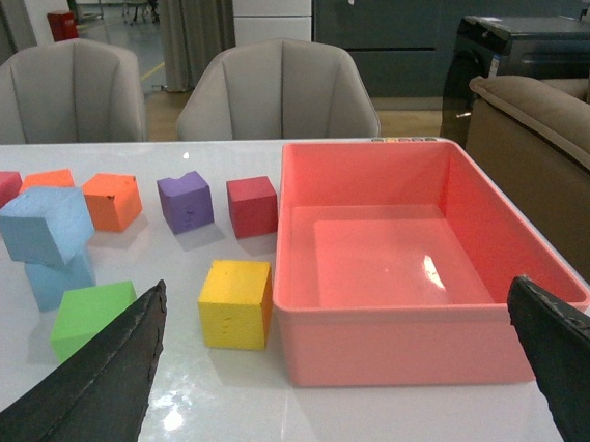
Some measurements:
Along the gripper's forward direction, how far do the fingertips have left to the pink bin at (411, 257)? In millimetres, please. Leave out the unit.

337

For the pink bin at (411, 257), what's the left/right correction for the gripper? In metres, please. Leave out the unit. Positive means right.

0.147

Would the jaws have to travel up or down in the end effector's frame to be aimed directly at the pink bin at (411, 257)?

down

